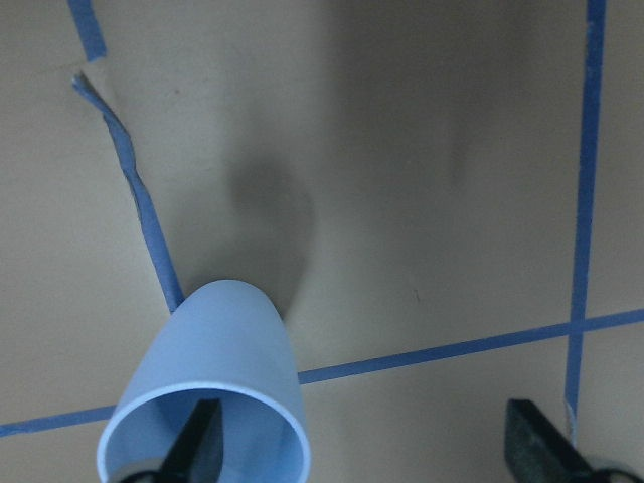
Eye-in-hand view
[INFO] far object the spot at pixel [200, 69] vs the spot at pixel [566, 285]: The spot at pixel [566, 285].
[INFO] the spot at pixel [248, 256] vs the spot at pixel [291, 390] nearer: The spot at pixel [291, 390].
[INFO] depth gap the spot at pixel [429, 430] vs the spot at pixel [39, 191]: 3.5 inches.
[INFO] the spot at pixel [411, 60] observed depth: 9.0 inches.
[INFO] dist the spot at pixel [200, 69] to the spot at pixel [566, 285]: 9.6 inches.
